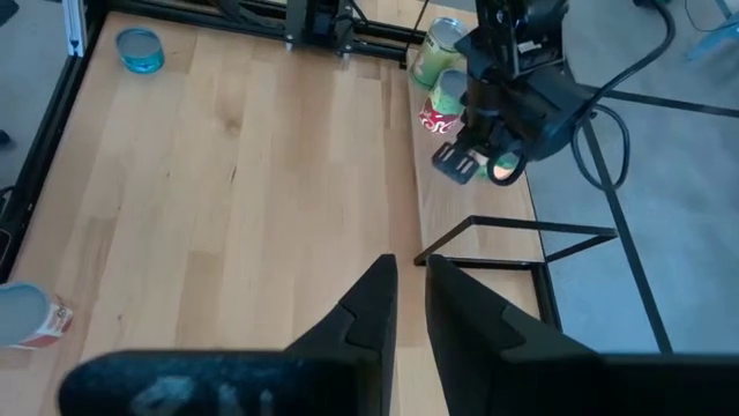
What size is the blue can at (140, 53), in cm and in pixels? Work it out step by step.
Physical size: about 7.1 cm
Edges: (140, 28), (140, 73)
Apparent size = 73 - 28 = 45 px
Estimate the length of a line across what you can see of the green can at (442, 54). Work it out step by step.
Physical size: about 5.9 cm
Edges: (422, 45), (455, 60)
Apparent size = sqrt((455 - 422)^2 + (60 - 45)^2) = 36 px
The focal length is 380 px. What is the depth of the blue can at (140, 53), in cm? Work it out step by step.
Depth = focal length * physical size / apparent size = 380 * 7.1 / 45 = 60.0 cm
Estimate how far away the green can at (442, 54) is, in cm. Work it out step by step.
Depth = focal length * physical size / apparent size = 380 * 5.9 / 36 = 62.3 cm
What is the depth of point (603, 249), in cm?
182.9
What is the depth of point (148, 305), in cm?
46.1
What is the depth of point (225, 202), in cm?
53.9
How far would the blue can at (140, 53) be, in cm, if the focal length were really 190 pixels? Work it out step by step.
Depth = focal length * physical size / apparent size = 190 * 7.1 / 45 = 30.0 cm
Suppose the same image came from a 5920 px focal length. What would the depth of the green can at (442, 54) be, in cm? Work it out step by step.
Depth = focal length * physical size / apparent size = 5920 * 5.9 / 36 = 970.2 cm
